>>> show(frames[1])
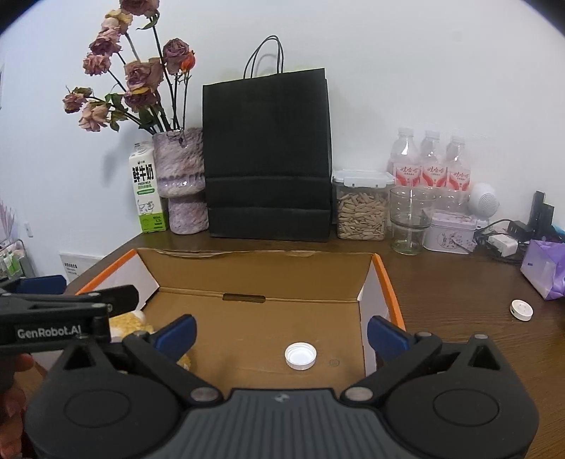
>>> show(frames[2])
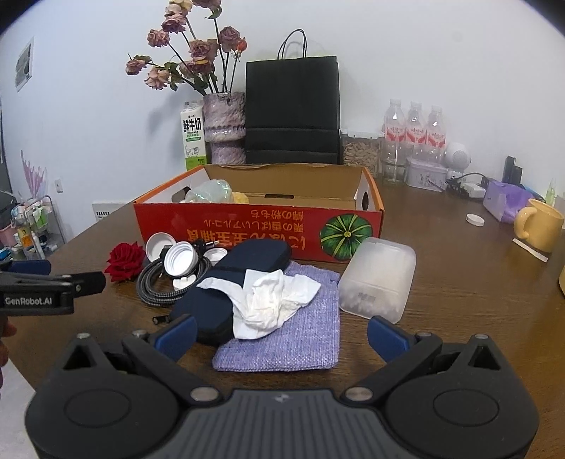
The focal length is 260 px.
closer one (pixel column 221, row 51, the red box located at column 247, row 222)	The red box located at column 247, row 222.
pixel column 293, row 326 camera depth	186 millimetres.
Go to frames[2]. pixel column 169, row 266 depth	280 millimetres.
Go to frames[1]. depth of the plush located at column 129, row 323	211 millimetres.
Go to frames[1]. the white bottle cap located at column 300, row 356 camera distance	236 millimetres.
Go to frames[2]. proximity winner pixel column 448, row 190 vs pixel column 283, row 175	Pixel column 283, row 175.
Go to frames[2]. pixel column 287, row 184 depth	497 millimetres.
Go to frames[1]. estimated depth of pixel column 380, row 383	60 millimetres.
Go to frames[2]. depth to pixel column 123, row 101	800 millimetres.
